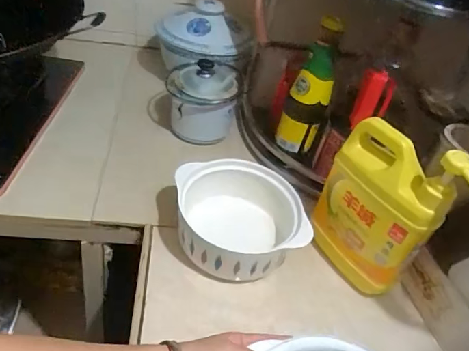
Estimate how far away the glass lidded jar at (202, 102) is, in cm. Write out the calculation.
Edge pixels: (202, 58), (202, 145)
Physical span ≈ 17.0 cm
Apparent span = 145 − 58 = 87 px
Focal length ≈ 420 px
Depth = focal length × physical span / apparent span = 420 × 17.0 / 87 = 82.1 cm
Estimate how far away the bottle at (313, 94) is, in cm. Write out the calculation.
Edge pixels: (334, 17), (291, 153)
Physical span ≈ 23.6 cm
Apparent span = √((334 − 291)² + (153 − 17)²) = 143 px
Depth = focal length × physical span / apparent span = 420 × 23.6 / 143 = 69.3 cm
